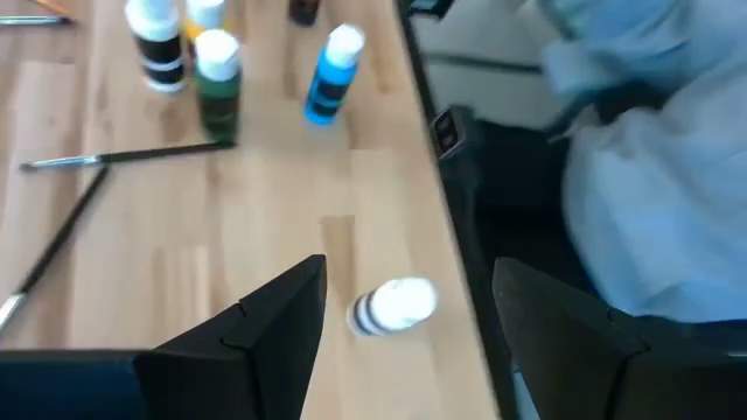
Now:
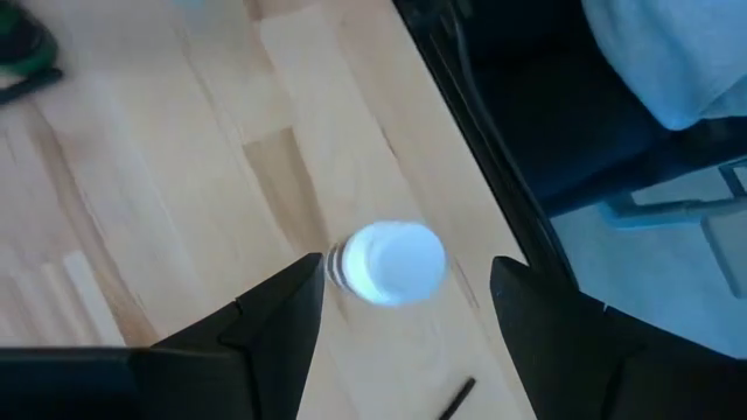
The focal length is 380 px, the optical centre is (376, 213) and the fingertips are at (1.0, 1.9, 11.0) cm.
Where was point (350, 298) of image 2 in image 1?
[358, 340]
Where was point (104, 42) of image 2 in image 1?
[263, 136]
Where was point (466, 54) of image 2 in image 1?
[472, 207]
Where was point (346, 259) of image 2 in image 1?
[362, 308]
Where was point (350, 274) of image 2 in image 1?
[364, 318]
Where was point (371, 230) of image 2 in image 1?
[387, 285]
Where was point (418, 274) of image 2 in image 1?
[416, 314]
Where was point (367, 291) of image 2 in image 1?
[375, 327]
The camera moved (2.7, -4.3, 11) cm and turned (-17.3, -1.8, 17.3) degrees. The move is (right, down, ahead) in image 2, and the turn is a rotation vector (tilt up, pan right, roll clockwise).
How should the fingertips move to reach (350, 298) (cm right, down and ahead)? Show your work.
Match in image 1: (358, 340)
Lens distortion: small
Corrected for the turn = (358, 340) rotated by (17.3, 1.8, -17.3) degrees = (390, 220)
Shift in y = 220 − 298 = -78 px
Pixels from centre = 220 − 213 = 7 px
Depth = (focal length × move down − pixels from centre × move ahead) ÷ shift = (380 × (-4.3) − 7 × 11) ÷ (-78) = (-1634 − 77) ÷ (-78) = -1711 ÷ (-78) = 21.9 cm
Right of the camera = (x − centre x) × depth ÷ focal length = (350 − 376) × 21.9 ÷ 380 = -1.5 cm
Down from the camera = (y − centre y) × depth ÷ focal length = (298 − 213) × 21.9 ÷ 380 = 4.9 cm
Offset = (right, down, depth) − fingertips = (-1.5, 4.9, 21.9) − (1.0, 1.9, 11.0) = (-2.5, 3.0, 10.9) cm
Between the fingers? no
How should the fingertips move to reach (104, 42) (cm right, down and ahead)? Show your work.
Match in image 1: (263, 136)
Lens distortion: small
Corrected for the turn = (263, 136) rotated by (17.3, 1.8, -17.3) degrees = (228, 49)
Shift in x = 228 − 104 = 124 px
Pixels from centre = 228 − 376 = -148 px
Depth = (focal length × move right − pixels from centre × move ahead) ÷ shift = (380 × 2.7 − (-148) × 11) ÷ 124 = (1026 − (-1628)) ÷ 124 = 2654 ÷ 124 = 21.4 cm
Right of the camera ≈ -15.5 cm
Down from the camera ≈ -9.8 cm
Offset = (right, down, depth) − fingertips = (-15.5, -9.8, 21.4) − (1.0, 1.9, 11.0) = (-16.5, -11.7, 10.4) cm
Between the fingers? no
